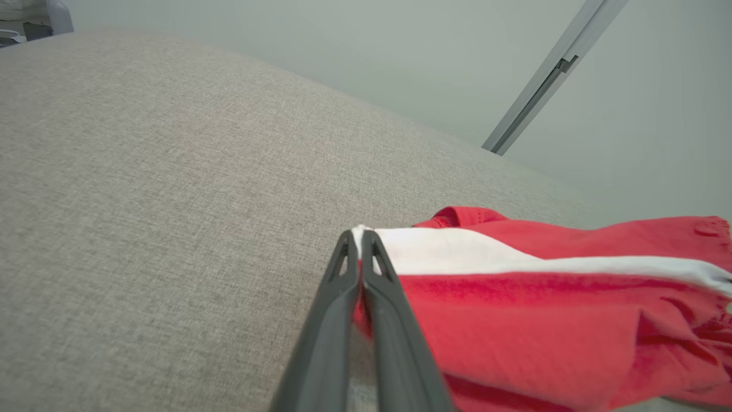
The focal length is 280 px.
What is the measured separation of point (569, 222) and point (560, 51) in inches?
15.95

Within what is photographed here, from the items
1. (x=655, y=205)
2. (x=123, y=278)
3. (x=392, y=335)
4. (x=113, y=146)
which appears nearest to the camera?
(x=392, y=335)

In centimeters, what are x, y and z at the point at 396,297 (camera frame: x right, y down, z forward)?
(0.8, 2.5, 7.1)

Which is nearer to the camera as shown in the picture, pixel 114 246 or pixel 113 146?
pixel 114 246

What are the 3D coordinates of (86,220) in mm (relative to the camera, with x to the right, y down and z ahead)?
(-123, 9, 120)

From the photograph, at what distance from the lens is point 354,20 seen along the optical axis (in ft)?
1.634

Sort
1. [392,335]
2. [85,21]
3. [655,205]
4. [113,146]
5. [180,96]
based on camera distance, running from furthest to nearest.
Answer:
[655,205], [85,21], [180,96], [113,146], [392,335]

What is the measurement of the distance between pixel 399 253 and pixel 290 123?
0.156 m

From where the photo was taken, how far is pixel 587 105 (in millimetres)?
555

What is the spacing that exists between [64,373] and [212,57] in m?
0.289

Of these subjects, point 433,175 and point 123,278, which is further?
point 433,175

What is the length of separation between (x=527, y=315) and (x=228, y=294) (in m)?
0.125

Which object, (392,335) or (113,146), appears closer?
(392,335)

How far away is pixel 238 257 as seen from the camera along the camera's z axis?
0.430 feet

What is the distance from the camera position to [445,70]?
1.773 feet

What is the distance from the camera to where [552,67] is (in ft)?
1.710

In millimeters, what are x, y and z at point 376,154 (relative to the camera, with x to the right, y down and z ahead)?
(10, -39, 238)

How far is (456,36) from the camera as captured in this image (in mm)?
499

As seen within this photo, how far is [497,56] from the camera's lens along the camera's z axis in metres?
0.515

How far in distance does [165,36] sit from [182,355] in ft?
1.080

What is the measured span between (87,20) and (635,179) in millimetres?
1256

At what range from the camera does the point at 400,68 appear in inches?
21.46

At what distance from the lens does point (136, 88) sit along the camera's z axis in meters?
0.199
